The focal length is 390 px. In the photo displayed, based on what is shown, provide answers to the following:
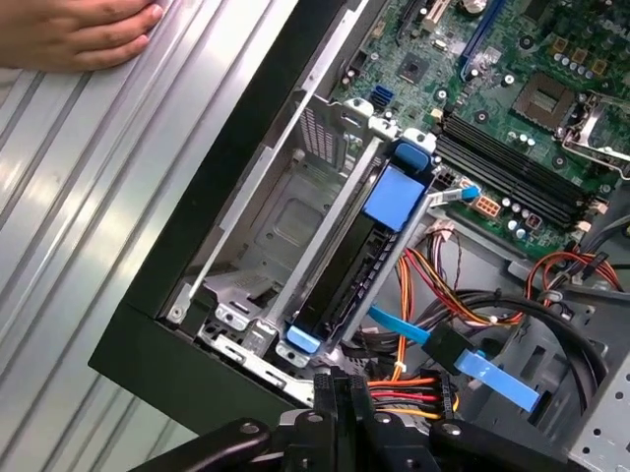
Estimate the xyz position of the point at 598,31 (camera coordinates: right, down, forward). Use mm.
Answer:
(241, -178, 327)

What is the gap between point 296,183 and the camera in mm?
350

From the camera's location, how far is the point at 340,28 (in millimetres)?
186

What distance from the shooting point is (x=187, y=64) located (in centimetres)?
36.1

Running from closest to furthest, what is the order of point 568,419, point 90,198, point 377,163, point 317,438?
point 317,438 < point 377,163 < point 568,419 < point 90,198

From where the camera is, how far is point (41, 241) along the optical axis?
0.363 meters

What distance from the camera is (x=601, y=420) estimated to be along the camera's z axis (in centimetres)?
18.1

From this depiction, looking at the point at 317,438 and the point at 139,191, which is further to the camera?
the point at 139,191

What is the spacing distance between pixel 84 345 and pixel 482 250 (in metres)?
0.375

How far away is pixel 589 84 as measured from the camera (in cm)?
32.7

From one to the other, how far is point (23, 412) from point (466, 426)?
421 millimetres

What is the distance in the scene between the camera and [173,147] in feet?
1.183

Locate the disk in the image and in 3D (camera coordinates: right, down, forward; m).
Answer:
(346, 268), at (0.016, 0.014, 0.197)

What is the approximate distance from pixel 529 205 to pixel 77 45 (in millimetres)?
408

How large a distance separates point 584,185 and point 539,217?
5.0cm

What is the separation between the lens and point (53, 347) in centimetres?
36.2

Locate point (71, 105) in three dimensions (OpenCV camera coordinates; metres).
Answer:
(-0.230, -0.128, 0.363)

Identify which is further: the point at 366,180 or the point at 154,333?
the point at 366,180
